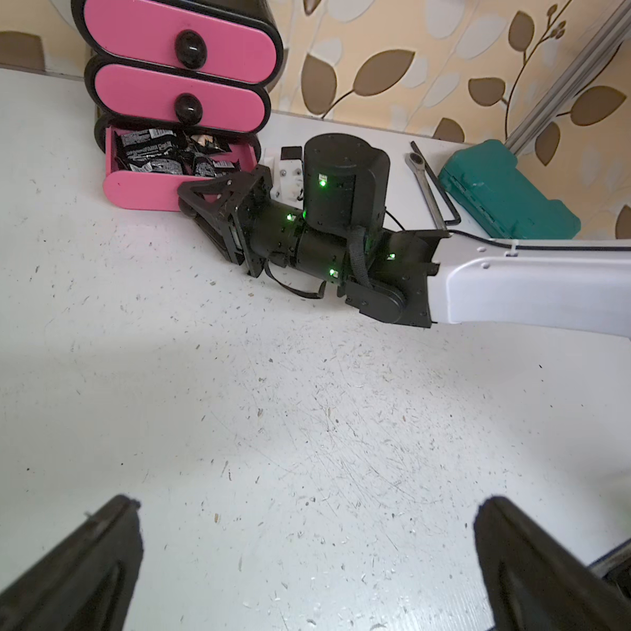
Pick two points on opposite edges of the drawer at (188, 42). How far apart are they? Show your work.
Real span: about 18.5 cm
Endpoints: (88, 42), (281, 42)
Apparent span = 281 - 88 = 193 px
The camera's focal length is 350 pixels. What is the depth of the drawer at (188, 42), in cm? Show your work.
Distance = focal length * real span / apparent span = 350 * 18.5 / 193 = 33.5 cm
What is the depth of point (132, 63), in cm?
35.6
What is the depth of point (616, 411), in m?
0.54
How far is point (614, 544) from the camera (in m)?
0.42
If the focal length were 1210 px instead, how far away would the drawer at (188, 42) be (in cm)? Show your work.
Distance = focal length * real span / apparent span = 1210 * 18.5 / 193 = 116.0 cm
